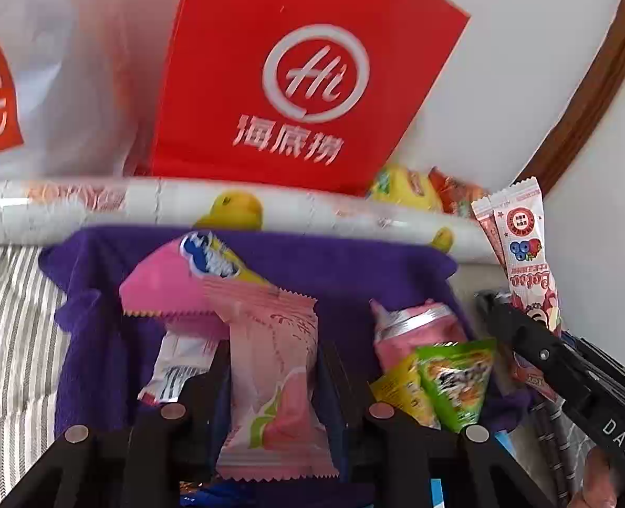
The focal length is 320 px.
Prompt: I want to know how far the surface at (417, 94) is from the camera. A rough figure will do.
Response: 26 cm.

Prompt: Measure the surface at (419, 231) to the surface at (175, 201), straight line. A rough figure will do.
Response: I'd say 25 cm.

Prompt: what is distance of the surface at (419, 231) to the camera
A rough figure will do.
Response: 34 cm, roughly.

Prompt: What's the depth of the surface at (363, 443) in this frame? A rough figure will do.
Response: Estimated at 7 cm.

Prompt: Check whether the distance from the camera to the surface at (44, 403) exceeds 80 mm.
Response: yes

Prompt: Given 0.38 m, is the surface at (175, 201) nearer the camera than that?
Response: yes

